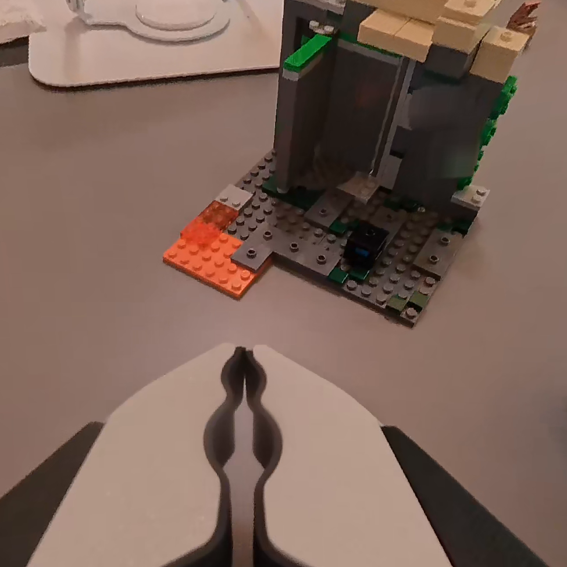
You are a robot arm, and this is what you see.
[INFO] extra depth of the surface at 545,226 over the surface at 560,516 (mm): 117
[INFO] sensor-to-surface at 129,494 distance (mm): 71
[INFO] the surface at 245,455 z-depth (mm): 182
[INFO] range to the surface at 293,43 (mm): 273
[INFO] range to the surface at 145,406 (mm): 94
